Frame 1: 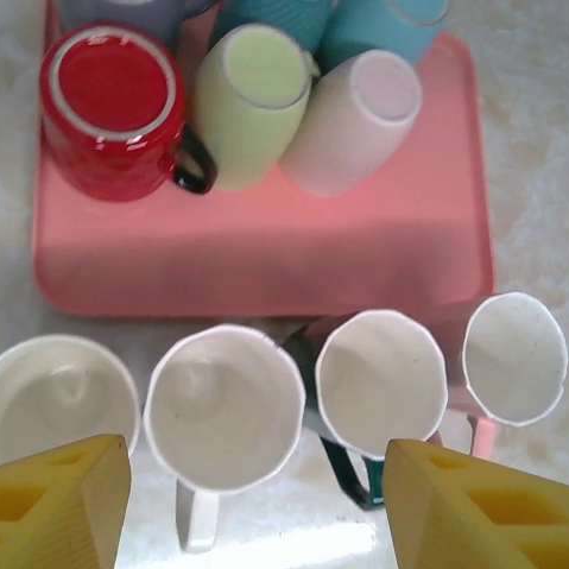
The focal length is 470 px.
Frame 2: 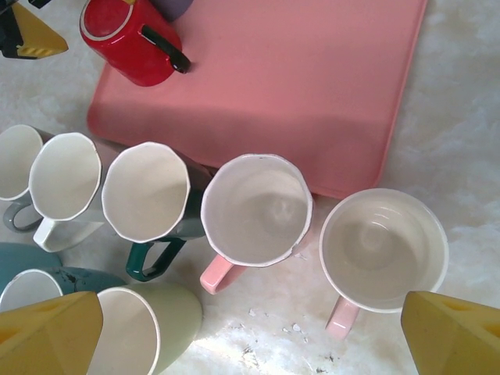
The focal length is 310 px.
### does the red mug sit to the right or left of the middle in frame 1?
Left.

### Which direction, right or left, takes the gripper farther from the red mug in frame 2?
Right.

